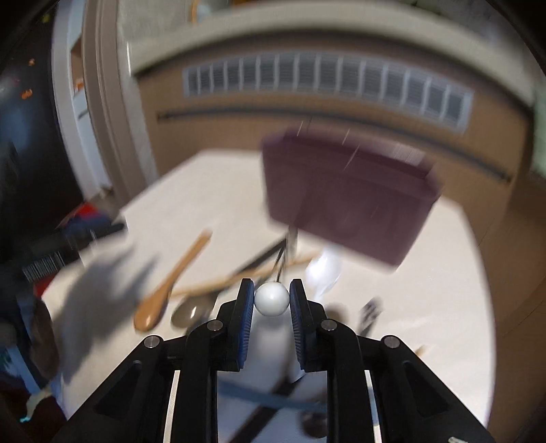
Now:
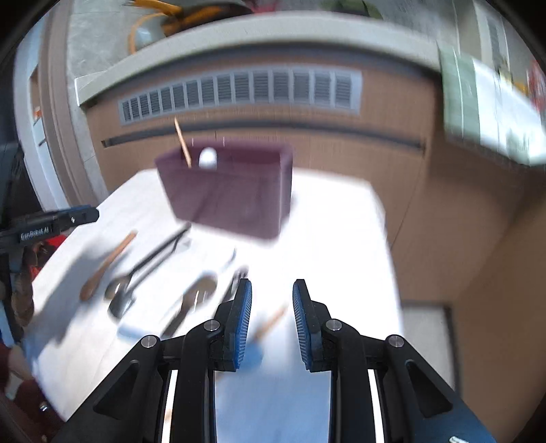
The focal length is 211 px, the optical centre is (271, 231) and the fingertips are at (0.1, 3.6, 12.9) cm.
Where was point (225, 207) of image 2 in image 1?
[348, 218]
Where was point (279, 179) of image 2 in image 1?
[433, 204]
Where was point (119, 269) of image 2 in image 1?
[193, 285]
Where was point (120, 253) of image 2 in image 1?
[190, 261]
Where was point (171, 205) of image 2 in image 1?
[269, 201]
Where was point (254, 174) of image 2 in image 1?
[402, 190]
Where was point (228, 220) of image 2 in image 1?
[347, 234]
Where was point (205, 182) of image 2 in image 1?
[329, 183]
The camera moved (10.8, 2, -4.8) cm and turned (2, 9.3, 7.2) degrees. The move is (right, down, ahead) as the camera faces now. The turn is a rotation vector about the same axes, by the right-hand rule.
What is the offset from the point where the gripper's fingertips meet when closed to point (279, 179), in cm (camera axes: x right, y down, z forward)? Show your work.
Match in image 1: (433, 204)
Lens distortion: too large to triangulate
Estimated depth ~ 21.8 cm
Right of the camera = (x - centre x) * depth / focal length = (279 - 271) * 21.8 / 211 = 0.8 cm
Down from the camera = (y - centre y) * depth / focal length = (179 - 231) * 21.8 / 211 = -5.4 cm
From the fingertips = (right, down, depth) - fingertips = (0.8, -5.4, 21.8) - (0.1, 3.6, 12.9) = (0.7, -9.0, 8.9) cm
Is that point where the fingertips would close? no
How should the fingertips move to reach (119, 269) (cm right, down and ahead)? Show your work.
Match in image 1: (193, 285)
Lens distortion: too large to triangulate
Estimated depth ~ 23.6 cm
Right of the camera ~ -21.4 cm
Down from the camera ~ 5.4 cm
From the fingertips = (right, down, depth) - fingertips = (-21.4, 5.4, 23.6) - (0.1, 3.6, 12.9) = (-21.5, 1.8, 10.7) cm
Is that point where the fingertips would close? no
